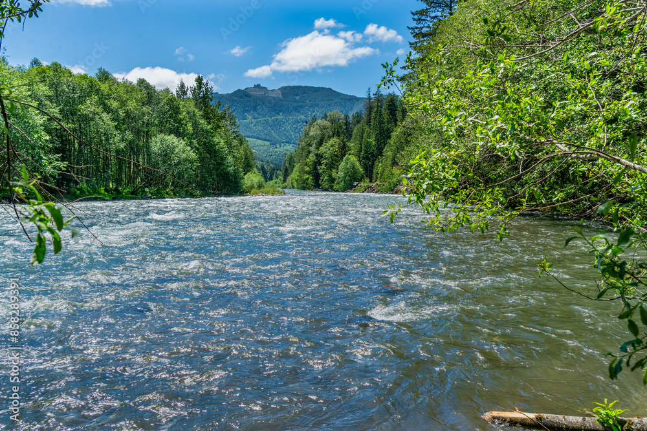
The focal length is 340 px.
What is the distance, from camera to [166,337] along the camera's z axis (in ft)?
19.7

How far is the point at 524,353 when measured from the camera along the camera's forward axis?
18.1 ft

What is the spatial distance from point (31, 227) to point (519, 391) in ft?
69.5

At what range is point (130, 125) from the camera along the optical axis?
49.8 metres

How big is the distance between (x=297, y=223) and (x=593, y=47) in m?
14.9

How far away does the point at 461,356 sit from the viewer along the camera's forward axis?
18.1ft

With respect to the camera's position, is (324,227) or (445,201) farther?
(324,227)

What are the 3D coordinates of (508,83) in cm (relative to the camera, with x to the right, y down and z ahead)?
(235, -168, 437)

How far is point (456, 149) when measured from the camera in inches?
188

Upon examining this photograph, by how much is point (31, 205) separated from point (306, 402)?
12.7ft

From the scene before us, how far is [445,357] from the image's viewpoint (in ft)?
18.1

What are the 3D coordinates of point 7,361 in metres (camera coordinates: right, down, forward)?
(-4.73, 2.19, 5.15)

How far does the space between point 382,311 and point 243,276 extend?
4000 millimetres

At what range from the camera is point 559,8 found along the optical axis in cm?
1242

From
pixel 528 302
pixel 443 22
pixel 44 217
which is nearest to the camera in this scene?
pixel 44 217

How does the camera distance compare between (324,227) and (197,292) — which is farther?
(324,227)

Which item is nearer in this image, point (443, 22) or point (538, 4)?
point (538, 4)

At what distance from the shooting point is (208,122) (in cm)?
6269

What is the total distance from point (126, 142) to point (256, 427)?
162ft

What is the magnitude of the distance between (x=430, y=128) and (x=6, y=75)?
35.7 m

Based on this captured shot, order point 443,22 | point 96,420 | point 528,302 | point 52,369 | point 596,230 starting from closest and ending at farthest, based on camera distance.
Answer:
point 96,420 < point 52,369 < point 528,302 < point 596,230 < point 443,22

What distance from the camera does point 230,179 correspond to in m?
58.2

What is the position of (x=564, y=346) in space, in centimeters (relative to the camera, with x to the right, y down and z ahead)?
(399, 217, 570)
